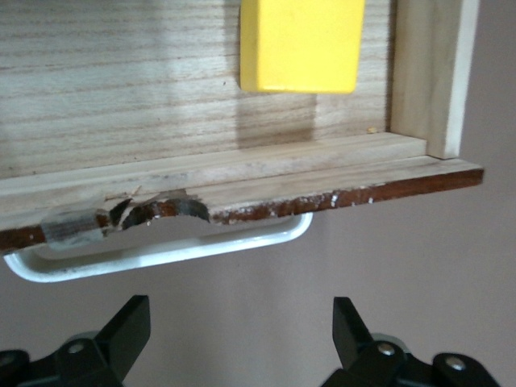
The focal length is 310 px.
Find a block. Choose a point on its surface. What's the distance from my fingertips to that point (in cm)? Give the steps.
Where the fingertips would meet: pixel (240, 315), depth ≈ 16.4 cm
Block: pixel (300, 44), depth ≈ 13.8 cm
Ahead = object depth - fingertip depth = 13.8 - 16.4 = -2.6 cm
Right of the fingertips ≈ 2.8 cm
Down from the fingertips ≈ -13.0 cm
Straight-line distance = √(ahead² + right² + down²) = √((-2.6)² + 2.8² + (-13.0)²) = 13.5 cm
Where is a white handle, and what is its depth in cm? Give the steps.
Position in the image: (33, 268)
Edges: (12, 270), (304, 231)
Apparent size = √((304 - 12)² + (270 - 231)²) = 295 px
Actual size ≈ 15.6 cm
Depth = focal length · actual size / apparent size = 310 · 15.6 / 295 = 16.4 cm
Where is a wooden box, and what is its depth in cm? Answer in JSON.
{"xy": [131, 128], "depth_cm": 17.7}
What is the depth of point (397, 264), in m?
0.394
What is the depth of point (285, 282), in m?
0.367
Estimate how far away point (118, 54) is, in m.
0.165
